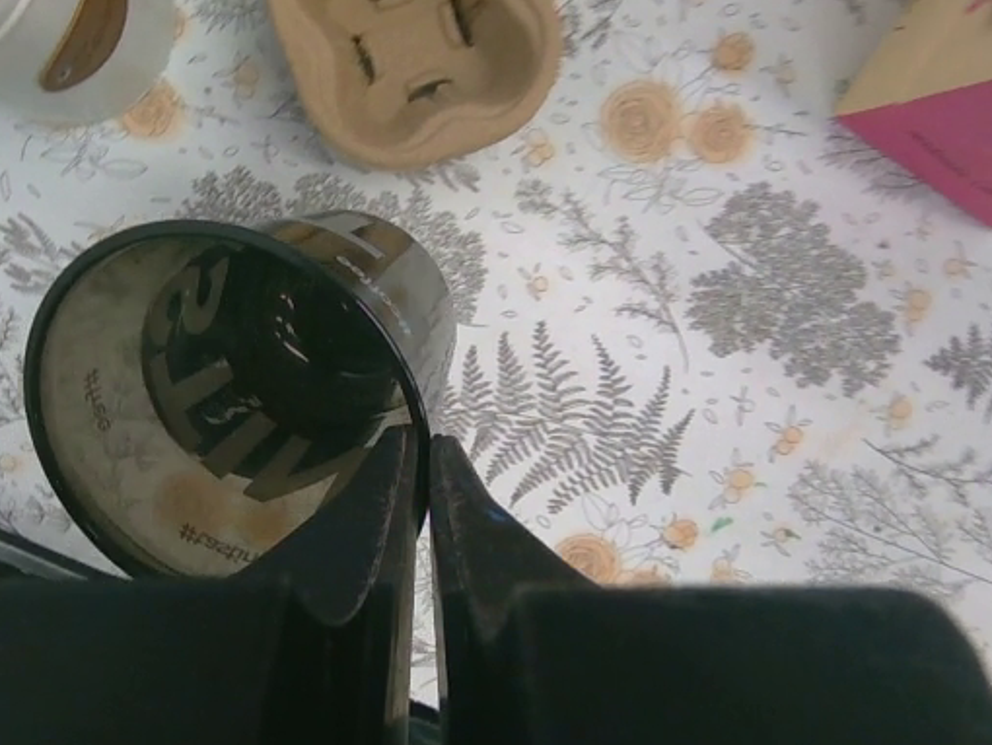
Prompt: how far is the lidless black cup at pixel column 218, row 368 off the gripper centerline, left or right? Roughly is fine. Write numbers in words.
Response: left sixty-one millimetres

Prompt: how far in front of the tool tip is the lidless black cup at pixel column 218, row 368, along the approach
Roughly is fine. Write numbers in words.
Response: fifty-eight millimetres

